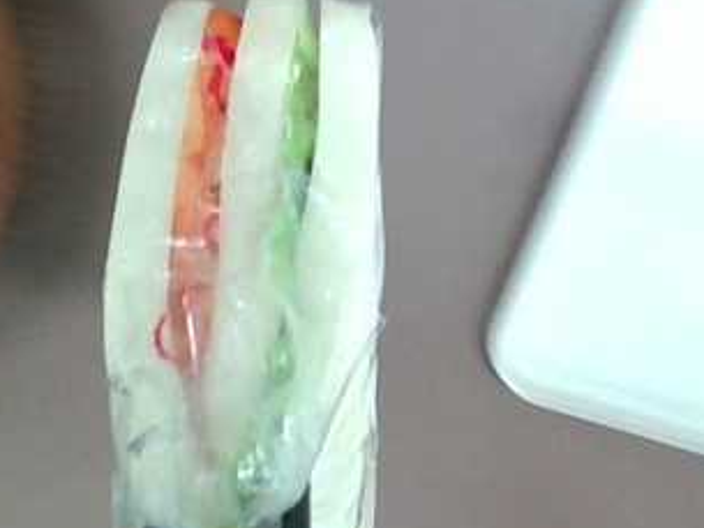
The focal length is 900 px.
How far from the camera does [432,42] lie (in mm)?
407

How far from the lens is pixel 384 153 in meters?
0.426

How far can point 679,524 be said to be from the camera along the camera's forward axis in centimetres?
50.8

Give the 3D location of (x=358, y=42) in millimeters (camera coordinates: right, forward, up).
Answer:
(1, 183, 46)

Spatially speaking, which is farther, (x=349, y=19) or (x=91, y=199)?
(x=91, y=199)

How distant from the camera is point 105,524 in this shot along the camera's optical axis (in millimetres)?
503

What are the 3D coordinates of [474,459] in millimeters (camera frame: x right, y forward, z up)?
(65, 491, -103)

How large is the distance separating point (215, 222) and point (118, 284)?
20mm

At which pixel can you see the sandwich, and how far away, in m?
(248,275), 0.153 m

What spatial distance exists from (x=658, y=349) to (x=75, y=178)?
0.305 metres

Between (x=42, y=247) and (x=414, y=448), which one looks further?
(x=414, y=448)

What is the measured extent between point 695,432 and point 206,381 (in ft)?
1.317

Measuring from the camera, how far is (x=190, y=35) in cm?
18.5

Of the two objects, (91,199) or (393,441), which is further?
(393,441)

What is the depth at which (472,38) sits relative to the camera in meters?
0.406

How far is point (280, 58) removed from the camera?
6.85 inches

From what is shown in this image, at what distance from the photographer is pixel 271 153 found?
0.534 ft

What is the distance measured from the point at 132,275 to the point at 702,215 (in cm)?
35.2
